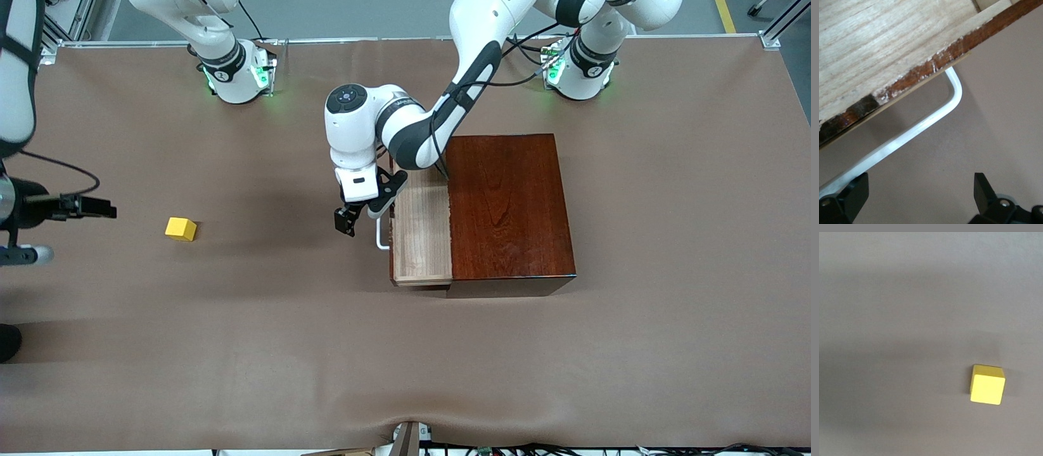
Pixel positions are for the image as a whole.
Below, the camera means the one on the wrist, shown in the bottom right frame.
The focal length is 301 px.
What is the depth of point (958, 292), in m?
0.478
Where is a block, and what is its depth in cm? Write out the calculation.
Location: (987, 384)
Edge pixels: (985, 403), (990, 366)
Size in the image = √((990 - 985)² + (403 - 366)²) = 37 px
Physical size ≈ 6.5 cm
Depth = focal length × physical size / size in the image = 301 × 6.5 / 37 = 52.9 cm
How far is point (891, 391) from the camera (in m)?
0.547
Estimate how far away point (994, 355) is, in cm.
51.6
